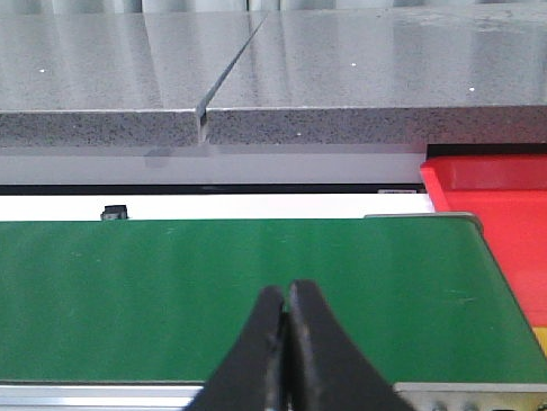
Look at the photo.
camera range to the point at 409,289: 312 mm
lens-to-point at 102,250 distance: 364 mm
depth of the point at 242,303: 309 mm
the point at 257,279 z-depth: 328 mm
the point at 377,91 camera range: 558 mm
